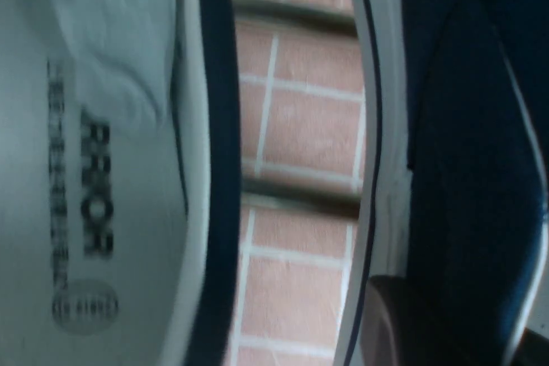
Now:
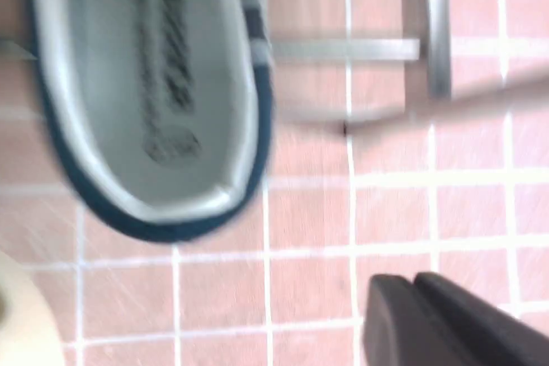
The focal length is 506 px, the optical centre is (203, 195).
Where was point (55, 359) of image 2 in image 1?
out of view
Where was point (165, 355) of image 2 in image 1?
out of view
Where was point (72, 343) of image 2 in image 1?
out of view
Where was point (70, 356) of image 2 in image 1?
out of view
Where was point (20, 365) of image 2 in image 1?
out of view
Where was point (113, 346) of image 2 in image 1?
out of view
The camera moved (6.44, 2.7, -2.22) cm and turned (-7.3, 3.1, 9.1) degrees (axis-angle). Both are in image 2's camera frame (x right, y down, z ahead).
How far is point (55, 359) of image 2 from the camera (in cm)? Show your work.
In image 1: out of view, so can't triangulate
Depth by eye ≈ 23.1 cm
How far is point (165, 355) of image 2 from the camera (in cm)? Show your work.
In image 1: out of view, so can't triangulate
Depth by eye ≈ 26.8 cm
